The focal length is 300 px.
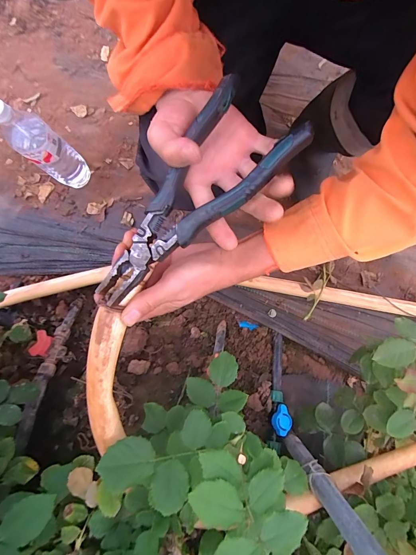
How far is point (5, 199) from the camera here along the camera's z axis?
67.4 cm

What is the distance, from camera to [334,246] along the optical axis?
27.3 cm

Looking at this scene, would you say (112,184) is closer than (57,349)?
No

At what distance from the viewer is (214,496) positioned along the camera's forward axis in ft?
0.753

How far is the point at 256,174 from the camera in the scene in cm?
23.9

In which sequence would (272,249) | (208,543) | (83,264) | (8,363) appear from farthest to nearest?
(83,264) → (8,363) → (208,543) → (272,249)

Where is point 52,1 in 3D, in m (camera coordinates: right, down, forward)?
(-0.377, -0.669, 0.727)

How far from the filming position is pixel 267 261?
291mm

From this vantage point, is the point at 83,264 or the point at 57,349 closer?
the point at 57,349

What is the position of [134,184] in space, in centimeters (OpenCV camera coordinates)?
(-16.4, -20.6, 66.3)

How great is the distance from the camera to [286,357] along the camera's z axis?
0.584 meters

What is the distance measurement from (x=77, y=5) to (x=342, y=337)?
98.2 centimetres

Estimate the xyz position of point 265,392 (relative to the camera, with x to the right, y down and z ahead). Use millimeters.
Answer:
(103, 205, 533)

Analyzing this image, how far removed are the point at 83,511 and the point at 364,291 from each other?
60.6cm

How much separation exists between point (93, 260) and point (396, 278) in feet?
2.120

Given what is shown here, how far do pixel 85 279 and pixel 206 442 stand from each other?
0.387 metres

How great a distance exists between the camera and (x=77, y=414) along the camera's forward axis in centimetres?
48.4

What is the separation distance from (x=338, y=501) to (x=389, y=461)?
0.136m

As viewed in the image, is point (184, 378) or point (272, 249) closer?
point (272, 249)

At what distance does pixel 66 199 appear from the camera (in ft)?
2.187

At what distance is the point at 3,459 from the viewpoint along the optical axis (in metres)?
0.373

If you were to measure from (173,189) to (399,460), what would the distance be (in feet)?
1.577

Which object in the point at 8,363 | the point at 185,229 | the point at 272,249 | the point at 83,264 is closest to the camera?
the point at 185,229
